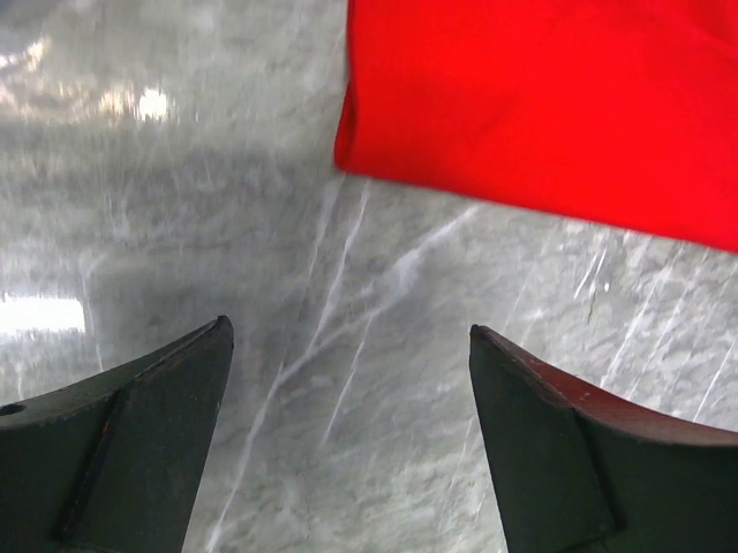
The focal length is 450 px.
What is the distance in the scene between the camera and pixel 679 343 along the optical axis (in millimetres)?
273

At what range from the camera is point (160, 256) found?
145mm

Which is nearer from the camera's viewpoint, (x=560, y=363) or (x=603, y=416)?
(x=603, y=416)

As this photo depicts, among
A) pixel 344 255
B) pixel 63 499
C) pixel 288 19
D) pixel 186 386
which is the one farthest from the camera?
pixel 344 255

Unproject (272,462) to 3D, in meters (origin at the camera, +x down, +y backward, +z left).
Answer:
(0.073, -0.180, 0.038)

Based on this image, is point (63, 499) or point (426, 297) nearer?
point (63, 499)

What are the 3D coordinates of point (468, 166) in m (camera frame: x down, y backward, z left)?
(-0.044, -0.176, -0.040)

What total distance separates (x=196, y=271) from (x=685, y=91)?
0.768ft

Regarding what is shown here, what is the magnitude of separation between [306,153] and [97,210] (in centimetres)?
6.8

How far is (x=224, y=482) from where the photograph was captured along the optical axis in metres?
0.173

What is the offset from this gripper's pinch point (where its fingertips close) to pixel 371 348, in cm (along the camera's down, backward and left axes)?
(1.1, -3.6, -0.8)

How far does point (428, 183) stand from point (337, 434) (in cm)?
10.9

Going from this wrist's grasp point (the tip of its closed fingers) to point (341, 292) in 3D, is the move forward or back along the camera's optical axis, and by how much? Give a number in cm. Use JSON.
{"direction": "forward", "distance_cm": 2.5}

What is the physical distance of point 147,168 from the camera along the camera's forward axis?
5.43 inches

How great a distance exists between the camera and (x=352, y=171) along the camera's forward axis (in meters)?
0.162

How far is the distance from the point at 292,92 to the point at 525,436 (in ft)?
0.408

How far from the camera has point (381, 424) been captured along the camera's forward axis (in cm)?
19.7

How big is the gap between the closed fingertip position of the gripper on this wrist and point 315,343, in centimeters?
3.0

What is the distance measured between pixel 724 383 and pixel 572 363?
154 millimetres

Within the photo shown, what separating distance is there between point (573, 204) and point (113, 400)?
194mm

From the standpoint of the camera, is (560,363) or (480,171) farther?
(560,363)

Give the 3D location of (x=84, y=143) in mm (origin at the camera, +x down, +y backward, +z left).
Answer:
(-40, -130, 82)

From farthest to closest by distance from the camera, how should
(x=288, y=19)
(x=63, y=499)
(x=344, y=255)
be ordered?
(x=344, y=255), (x=288, y=19), (x=63, y=499)

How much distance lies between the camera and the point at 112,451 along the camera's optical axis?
0.081 m

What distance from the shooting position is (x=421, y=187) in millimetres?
177

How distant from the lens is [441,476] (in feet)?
0.718

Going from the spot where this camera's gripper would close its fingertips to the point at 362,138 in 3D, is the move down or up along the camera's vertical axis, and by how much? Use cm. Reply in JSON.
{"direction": "up", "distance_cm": 6.6}
